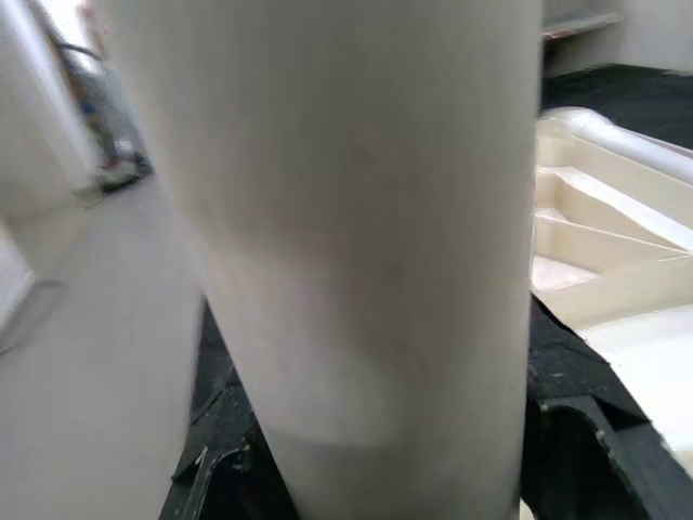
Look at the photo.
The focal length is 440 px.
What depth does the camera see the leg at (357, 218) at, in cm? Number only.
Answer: 4.7
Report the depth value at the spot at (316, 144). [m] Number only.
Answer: 0.045
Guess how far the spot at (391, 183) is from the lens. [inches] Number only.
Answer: 1.8
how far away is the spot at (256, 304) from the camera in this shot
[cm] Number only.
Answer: 5.2
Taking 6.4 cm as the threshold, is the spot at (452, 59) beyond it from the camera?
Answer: No.
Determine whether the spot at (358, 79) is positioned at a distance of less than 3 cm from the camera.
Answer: No.
